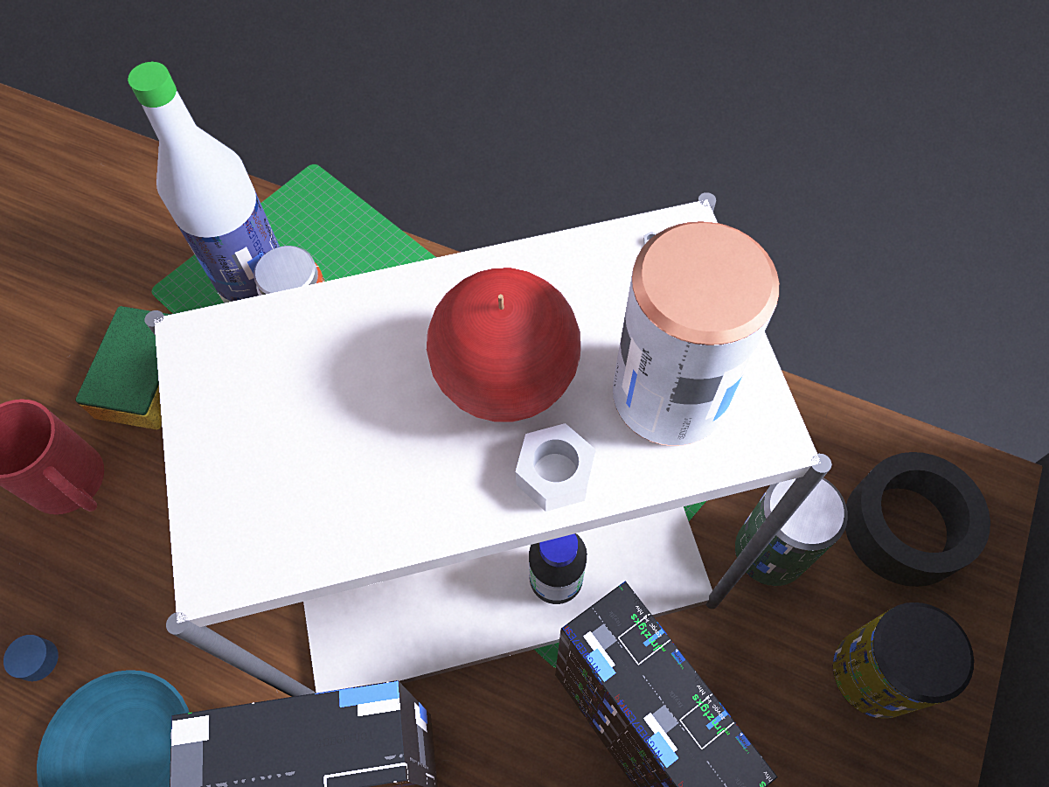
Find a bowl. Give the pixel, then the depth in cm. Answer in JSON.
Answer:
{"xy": [112, 734], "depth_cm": 73.9}

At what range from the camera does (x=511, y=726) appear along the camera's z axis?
742 millimetres

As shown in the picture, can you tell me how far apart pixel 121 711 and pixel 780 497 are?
0.579 metres

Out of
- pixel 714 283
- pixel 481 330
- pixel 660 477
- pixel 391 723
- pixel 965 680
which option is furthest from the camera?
pixel 965 680

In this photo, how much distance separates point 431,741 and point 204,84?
1646mm

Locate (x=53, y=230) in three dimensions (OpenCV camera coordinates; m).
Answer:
(-0.523, -0.181, 0.976)

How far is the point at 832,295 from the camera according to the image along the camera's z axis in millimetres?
1650

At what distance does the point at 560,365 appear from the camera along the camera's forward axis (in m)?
0.448

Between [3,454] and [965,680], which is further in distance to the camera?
[3,454]

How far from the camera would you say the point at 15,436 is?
0.810 metres

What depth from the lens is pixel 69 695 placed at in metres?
0.757

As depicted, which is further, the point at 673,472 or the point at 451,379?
the point at 673,472

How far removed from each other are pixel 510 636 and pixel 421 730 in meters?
0.124

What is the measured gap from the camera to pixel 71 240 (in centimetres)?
97.0

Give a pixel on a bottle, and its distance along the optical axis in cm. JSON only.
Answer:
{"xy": [558, 568], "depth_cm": 69.4}

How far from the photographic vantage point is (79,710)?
2.414 ft

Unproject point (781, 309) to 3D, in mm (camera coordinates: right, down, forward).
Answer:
(479, -156, 1638)

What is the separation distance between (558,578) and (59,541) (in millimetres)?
474

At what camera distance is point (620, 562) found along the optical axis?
78.5 centimetres
